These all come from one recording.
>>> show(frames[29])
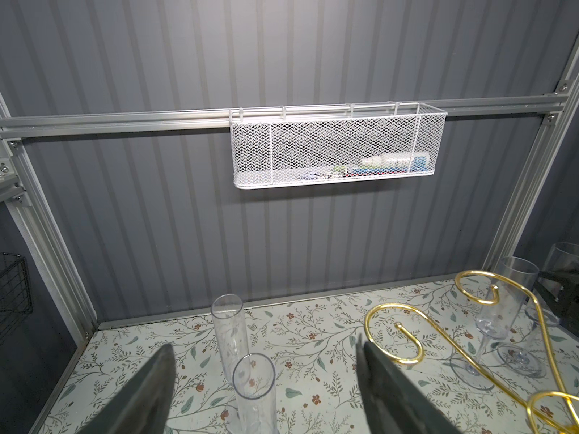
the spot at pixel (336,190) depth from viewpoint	0.618 m.
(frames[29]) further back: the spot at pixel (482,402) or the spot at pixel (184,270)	The spot at pixel (184,270).
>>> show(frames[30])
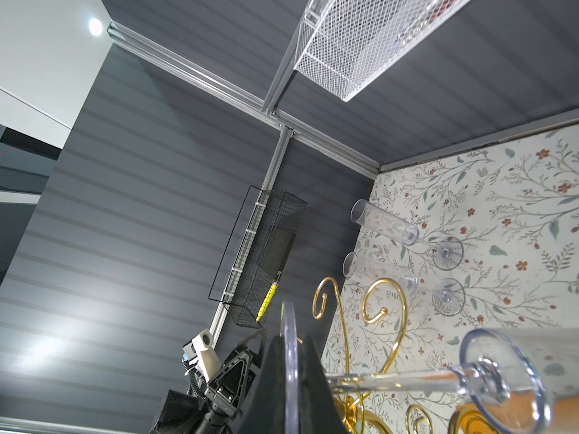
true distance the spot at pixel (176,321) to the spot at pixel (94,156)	0.514 m.
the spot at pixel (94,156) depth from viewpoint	0.703 m.
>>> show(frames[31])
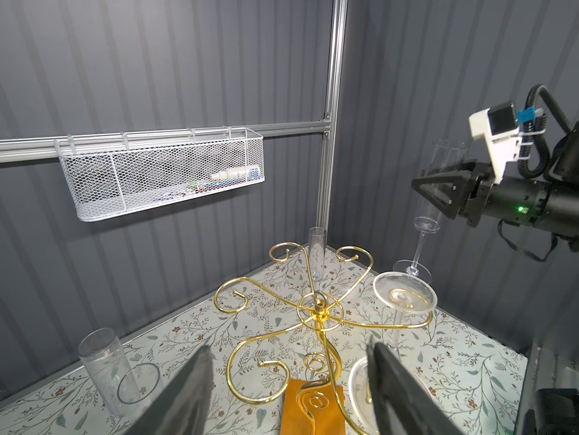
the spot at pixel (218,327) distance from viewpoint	0.667 m.
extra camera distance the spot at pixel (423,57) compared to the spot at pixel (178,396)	0.586 m.
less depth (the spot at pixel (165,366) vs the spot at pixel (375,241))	The spot at pixel (165,366).
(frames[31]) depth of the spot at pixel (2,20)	0.373 m.
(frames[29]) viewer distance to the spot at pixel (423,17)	0.501 m.
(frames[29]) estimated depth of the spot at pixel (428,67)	0.544 m.
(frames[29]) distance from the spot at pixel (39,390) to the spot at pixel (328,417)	0.586 m.
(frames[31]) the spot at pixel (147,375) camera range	0.313 m.
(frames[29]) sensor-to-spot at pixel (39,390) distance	0.455 m.
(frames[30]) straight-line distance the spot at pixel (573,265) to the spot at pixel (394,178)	0.503 m.
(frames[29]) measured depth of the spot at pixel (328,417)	0.444 m.
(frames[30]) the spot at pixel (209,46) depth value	0.635 m.
